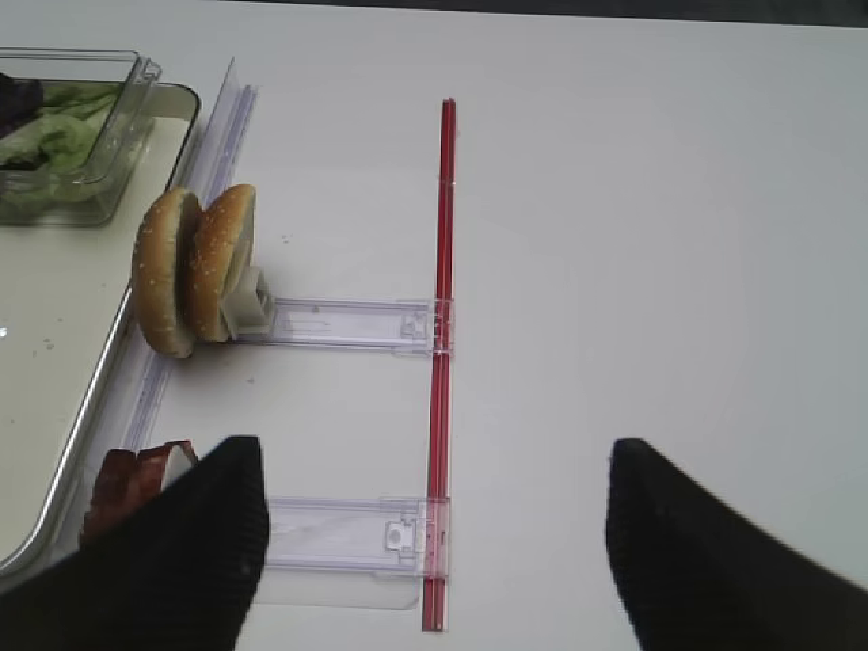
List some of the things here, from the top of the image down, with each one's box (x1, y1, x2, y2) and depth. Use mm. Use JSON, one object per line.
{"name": "clear plastic container", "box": [0, 49, 161, 226], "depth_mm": 444}
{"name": "green lettuce", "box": [0, 83, 119, 212], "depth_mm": 477}
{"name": "metal tray", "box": [0, 84, 201, 585], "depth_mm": 414}
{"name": "red strip", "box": [422, 99, 457, 632], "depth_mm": 318}

